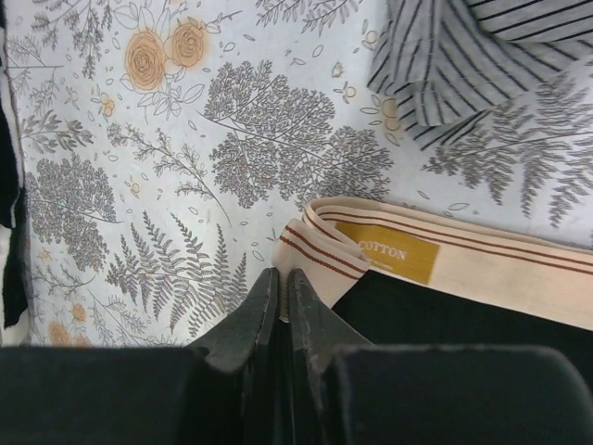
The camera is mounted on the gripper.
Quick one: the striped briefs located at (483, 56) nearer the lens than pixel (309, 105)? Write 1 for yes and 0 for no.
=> 1
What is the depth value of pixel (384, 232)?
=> Roughly 0.216 m.
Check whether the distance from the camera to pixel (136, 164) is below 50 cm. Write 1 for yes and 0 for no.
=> 1
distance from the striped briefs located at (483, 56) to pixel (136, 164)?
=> Roughly 0.242 m.
